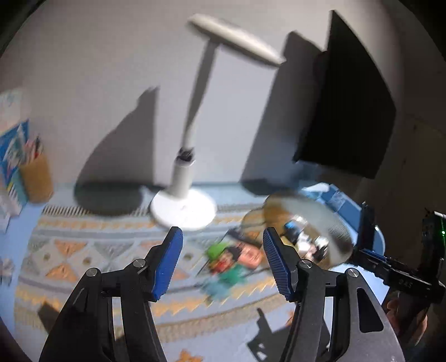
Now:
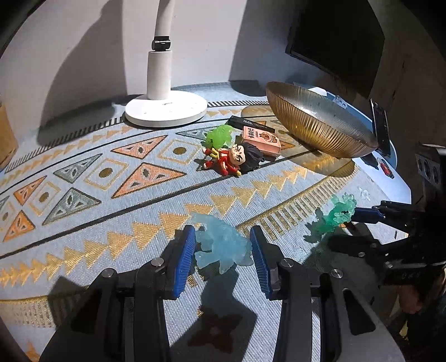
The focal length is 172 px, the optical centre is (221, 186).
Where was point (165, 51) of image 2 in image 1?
[188, 162]
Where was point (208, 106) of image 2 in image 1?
[218, 209]
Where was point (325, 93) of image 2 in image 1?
[326, 189]
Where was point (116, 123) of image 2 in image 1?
[143, 215]
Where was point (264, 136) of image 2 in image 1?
[249, 254]
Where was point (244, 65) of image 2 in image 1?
[255, 167]
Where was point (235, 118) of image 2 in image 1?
[233, 232]
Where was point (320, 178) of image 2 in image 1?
hidden
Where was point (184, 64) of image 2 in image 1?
[204, 164]
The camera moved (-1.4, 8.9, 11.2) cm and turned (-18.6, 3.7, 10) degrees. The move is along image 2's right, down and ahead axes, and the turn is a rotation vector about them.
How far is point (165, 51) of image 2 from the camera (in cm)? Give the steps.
In image 1: (188, 162)
Lens distortion: too large to triangulate
Estimated depth: about 22.1 cm
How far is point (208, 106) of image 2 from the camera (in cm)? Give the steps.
In image 1: (218, 209)
Lens distortion: too large to triangulate
Estimated depth: about 32.8 cm
